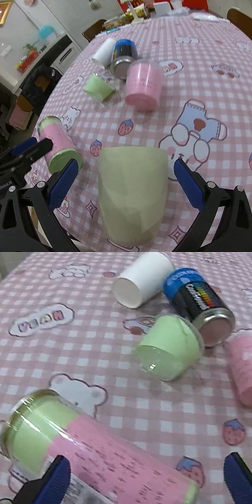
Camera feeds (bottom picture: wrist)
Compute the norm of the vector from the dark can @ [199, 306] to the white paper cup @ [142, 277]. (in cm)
approx 10.0 cm
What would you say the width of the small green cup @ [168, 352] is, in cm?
About 5.6 cm.
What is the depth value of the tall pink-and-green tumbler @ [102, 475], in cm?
12.6 cm or so.
